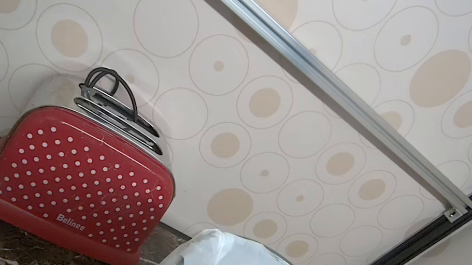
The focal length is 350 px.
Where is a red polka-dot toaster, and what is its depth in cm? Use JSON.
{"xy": [73, 179], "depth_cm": 48.7}
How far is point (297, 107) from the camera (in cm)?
66.1
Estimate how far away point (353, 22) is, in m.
0.575
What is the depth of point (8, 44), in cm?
56.2
